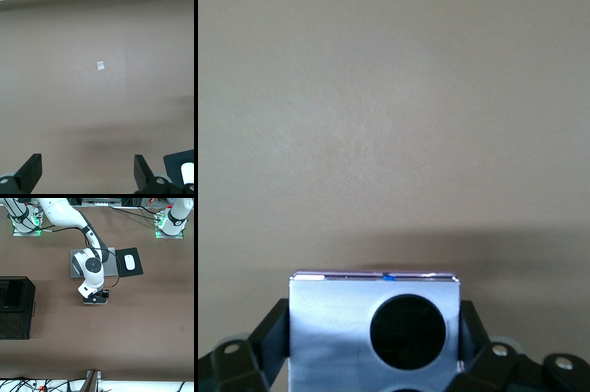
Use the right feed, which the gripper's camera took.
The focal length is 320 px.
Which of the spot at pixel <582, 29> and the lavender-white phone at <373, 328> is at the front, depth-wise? the lavender-white phone at <373, 328>
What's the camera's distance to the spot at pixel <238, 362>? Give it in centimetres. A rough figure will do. around 10 cm
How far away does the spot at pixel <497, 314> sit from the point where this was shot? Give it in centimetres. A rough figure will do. around 20 cm
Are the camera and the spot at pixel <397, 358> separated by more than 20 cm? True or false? false
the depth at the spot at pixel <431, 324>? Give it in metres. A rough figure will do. around 0.13 m
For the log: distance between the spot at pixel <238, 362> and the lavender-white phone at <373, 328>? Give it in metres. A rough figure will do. around 0.05 m
